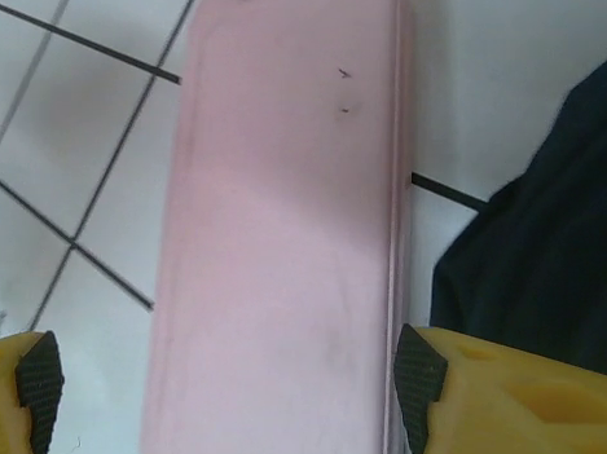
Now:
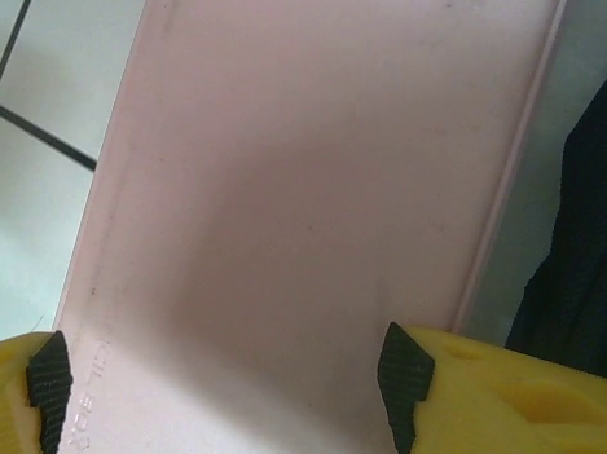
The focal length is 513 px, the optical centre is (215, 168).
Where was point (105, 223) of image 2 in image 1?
[157, 362]
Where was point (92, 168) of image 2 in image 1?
[148, 307]
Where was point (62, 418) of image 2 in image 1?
on the gripper
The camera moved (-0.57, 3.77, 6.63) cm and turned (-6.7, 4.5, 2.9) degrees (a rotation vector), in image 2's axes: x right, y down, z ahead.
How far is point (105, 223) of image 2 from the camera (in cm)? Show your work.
Same point in image 1: (157, 362)
Lens distortion: small
Without the rotation = (157, 362) rotated by (6.7, -4.5, -2.9) degrees = (127, 301)
Parallax in y = 301 - 223 = 78 px
Pixels from centre = 301 - 168 = 133 px
Depth = (focal length * move down - pixels from centre * move ahead) / parallax = (513 * 3.77 - 133 * 6.63) / 78 = (1934.01 - 881.79) / 78 = 1052.22 / 78 = 13.5 cm
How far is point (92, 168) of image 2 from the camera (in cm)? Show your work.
Same point in image 1: (148, 307)
Lens distortion: small
Without the rotation = (148, 307) rotated by (6.7, -4.5, -2.9) degrees = (114, 250)
Parallax in y = 250 - 168 = 82 px
Pixels from centre = 250 - 168 = 82 px
Depth = (focal length * move down - pixels from centre * move ahead) / parallax = (513 * 3.77 - 82 * 6.63) / 82 = (1934.01 - 543.66) / 82 = 1390.35 / 82 = 17.0 cm
